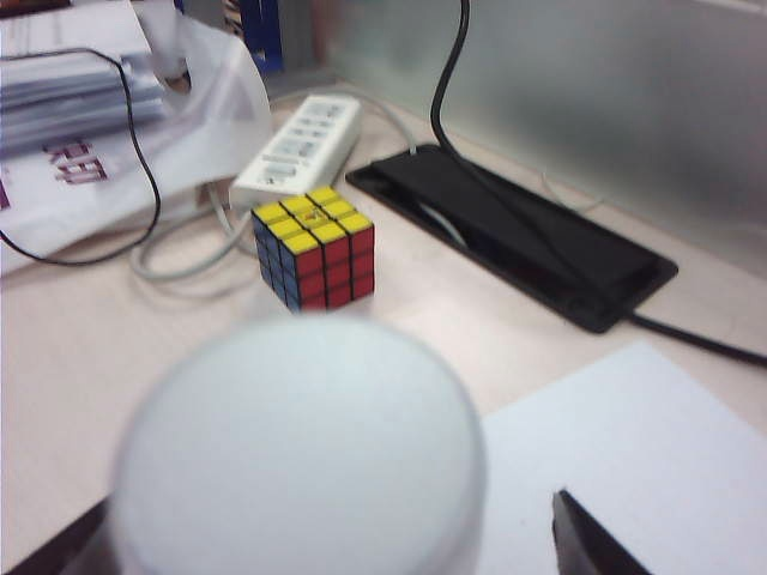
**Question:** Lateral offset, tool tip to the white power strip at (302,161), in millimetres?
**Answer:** left by 68

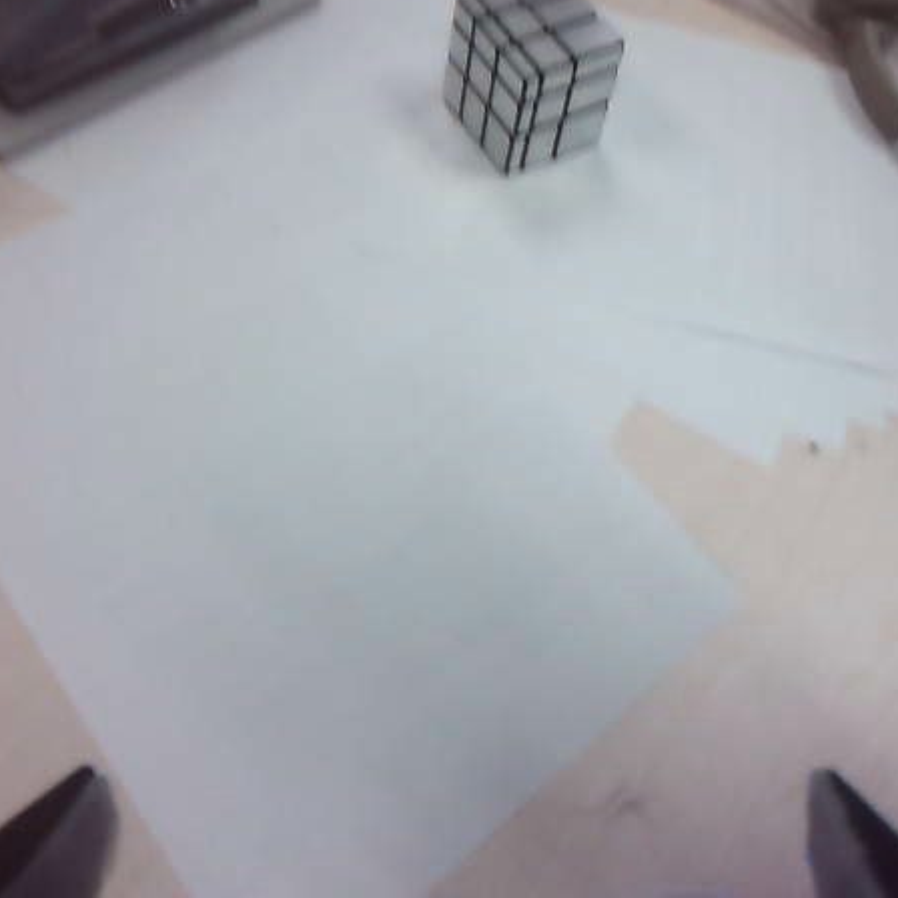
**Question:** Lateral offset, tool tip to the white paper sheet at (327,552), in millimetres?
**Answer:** left by 72

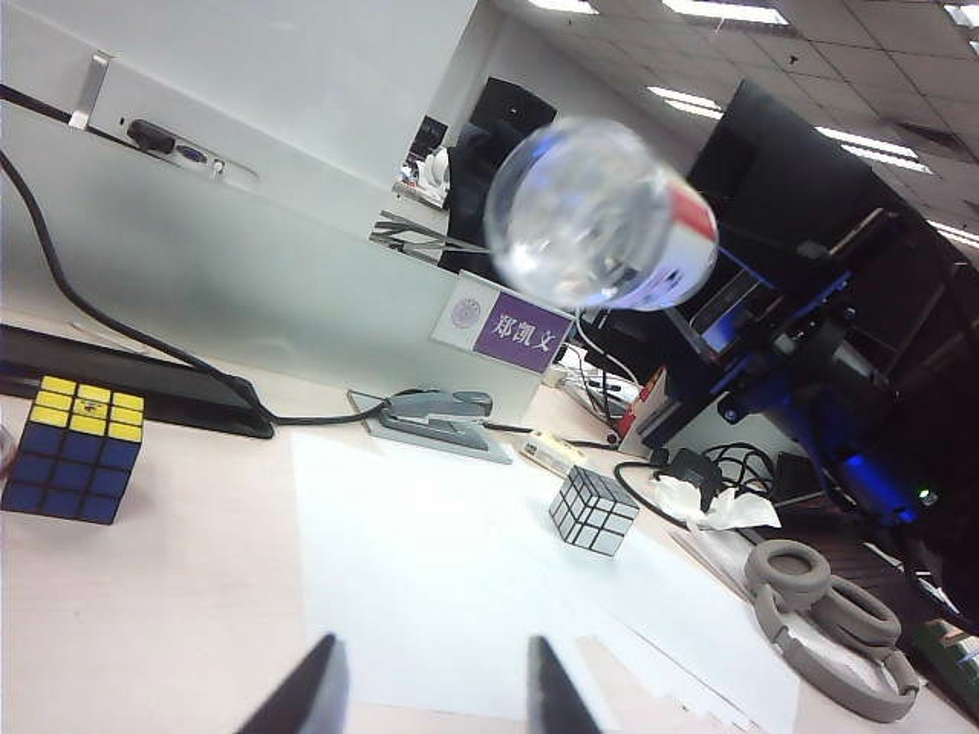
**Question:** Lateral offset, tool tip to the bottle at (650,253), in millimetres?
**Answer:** right by 63

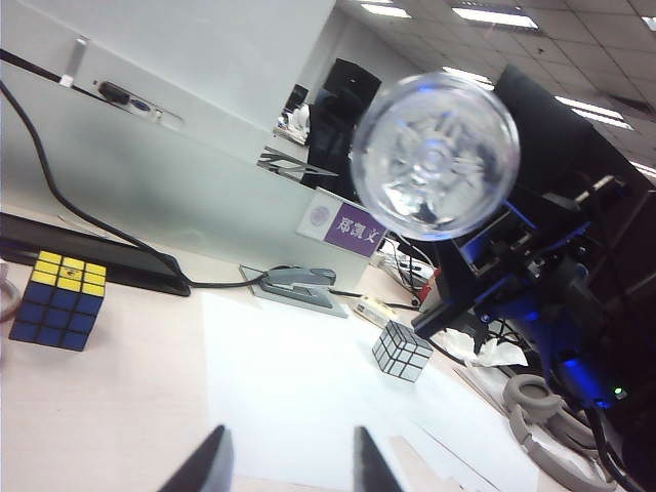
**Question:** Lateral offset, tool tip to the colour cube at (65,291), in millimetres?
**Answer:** left by 217

